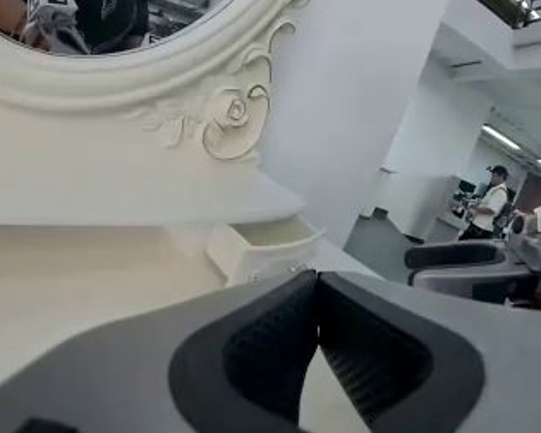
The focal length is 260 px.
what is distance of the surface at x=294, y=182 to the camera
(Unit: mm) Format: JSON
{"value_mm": 692}

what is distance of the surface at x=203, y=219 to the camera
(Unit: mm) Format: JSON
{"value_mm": 276}

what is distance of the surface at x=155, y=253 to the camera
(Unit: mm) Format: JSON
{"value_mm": 326}

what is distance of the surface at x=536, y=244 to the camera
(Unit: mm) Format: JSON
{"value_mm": 158}

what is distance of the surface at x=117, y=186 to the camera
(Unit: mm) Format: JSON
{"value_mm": 265}

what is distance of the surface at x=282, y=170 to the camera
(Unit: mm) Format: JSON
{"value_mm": 672}

